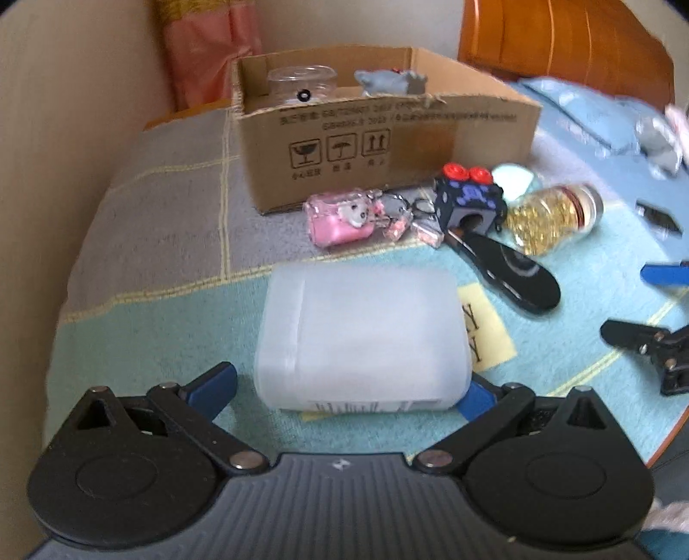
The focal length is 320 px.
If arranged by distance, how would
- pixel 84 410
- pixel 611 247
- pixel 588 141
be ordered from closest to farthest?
pixel 84 410
pixel 611 247
pixel 588 141

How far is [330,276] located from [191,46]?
2.426 feet

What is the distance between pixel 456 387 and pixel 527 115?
0.24 m

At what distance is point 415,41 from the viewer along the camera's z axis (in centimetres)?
86.7

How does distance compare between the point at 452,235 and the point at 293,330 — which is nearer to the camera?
the point at 293,330

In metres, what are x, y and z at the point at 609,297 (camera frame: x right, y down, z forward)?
(0.201, 0.005, 0.178)

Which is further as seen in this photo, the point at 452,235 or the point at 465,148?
the point at 465,148

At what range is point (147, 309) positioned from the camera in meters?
0.17

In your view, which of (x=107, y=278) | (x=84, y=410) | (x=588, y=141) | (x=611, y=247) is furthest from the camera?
(x=588, y=141)

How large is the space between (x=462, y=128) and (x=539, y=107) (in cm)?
8.7

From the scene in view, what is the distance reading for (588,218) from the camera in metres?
0.18

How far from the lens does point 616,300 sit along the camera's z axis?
0.18 meters

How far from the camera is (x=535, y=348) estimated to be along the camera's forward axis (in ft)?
0.52

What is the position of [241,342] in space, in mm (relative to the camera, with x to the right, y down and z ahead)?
(-52, 28, 161)

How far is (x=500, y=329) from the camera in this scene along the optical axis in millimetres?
165

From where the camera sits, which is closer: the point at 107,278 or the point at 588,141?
the point at 107,278

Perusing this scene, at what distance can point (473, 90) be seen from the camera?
0.28m

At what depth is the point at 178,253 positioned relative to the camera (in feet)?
0.65

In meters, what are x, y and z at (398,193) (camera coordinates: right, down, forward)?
(0.043, -0.074, 0.237)

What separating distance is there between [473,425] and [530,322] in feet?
0.41

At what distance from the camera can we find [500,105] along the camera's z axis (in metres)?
0.20

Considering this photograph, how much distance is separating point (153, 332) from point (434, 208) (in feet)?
0.67

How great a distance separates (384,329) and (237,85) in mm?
225
